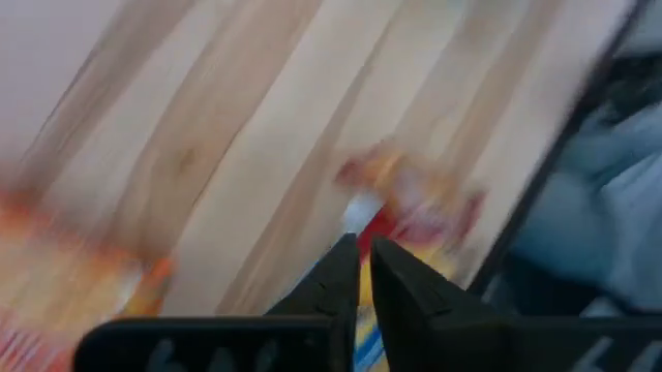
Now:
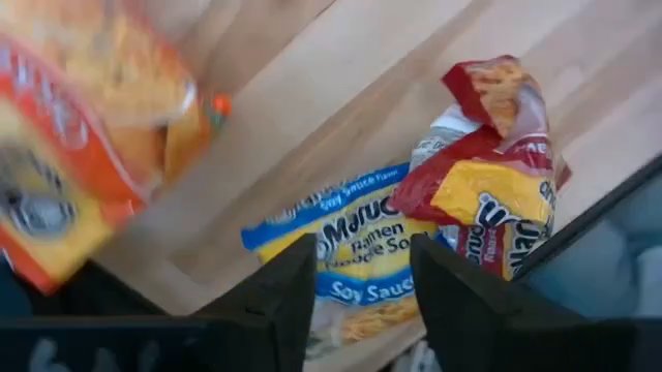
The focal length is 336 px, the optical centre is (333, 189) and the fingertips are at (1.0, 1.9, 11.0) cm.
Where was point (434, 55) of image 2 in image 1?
[331, 144]
